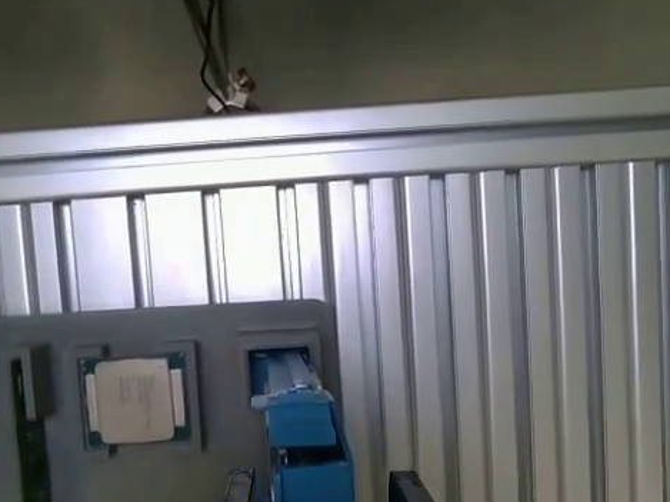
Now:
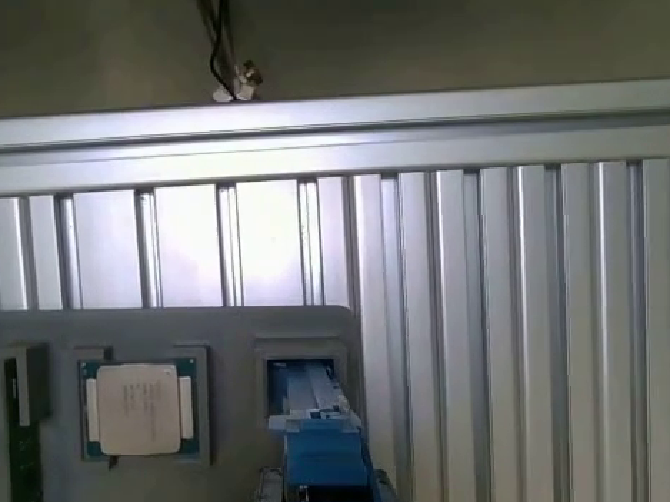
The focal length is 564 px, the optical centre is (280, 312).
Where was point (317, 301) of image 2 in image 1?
[296, 295]
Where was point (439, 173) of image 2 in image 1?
[407, 179]
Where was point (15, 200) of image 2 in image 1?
[17, 207]
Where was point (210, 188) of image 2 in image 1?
[196, 194]
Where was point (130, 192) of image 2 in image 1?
[123, 198]
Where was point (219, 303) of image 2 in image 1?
[205, 301]
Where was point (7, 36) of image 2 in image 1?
[8, 44]
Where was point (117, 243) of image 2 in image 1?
[112, 246]
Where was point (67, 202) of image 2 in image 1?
[65, 208]
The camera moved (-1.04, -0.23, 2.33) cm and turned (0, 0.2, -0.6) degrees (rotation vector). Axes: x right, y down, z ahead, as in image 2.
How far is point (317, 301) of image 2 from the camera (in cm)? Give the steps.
In image 1: (296, 295)
Lens distortion: small
With the camera's turn undone = (296, 295) rotated by (0, -0.2, 0.6) degrees = (294, 295)
Disparity in x = 294 - 317 = -23 px
Pixels from centre = 294 - 280 = 14 px
Depth = (focal length × move right - pixels from centre × move ahead) / disparity = (564 × (-1.04) - 14 × 2.33) / (-23) = (-586.56 - 32.62) / (-23) = -619.18 / (-23) = 26.9 cm
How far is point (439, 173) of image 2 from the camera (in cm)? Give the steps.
In image 1: (407, 179)
Lens distortion: small
With the camera's turn undone = (407, 179) rotated by (0, -0.2, 0.6) degrees = (406, 180)
Disparity in x = 406 - 439 = -33 px
Pixels from centre = 406 - 280 = 126 px
Depth = (focal length × move right - pixels from centre × move ahead) / disparity = (564 × (-1.04) - 126 × 2.33) / (-33) = (-586.56 - 293.58) / (-33) = -880.14 / (-33) = 26.7 cm
